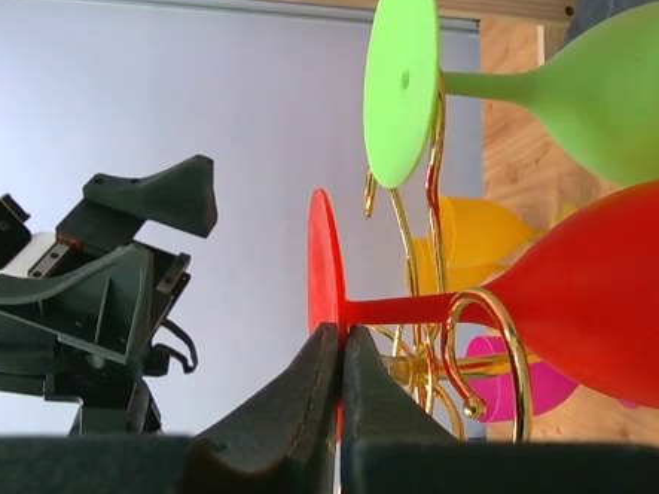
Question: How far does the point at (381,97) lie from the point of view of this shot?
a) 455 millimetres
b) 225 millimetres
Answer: b)

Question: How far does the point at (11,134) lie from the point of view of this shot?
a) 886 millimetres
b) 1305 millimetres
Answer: a)

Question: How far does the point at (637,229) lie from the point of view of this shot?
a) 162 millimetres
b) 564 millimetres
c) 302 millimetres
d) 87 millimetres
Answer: a)

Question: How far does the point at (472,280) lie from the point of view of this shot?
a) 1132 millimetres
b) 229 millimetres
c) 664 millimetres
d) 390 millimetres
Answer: c)

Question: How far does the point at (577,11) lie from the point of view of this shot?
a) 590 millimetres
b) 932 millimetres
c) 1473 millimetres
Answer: a)

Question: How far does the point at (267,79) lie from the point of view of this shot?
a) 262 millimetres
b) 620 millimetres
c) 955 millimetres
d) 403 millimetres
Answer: c)

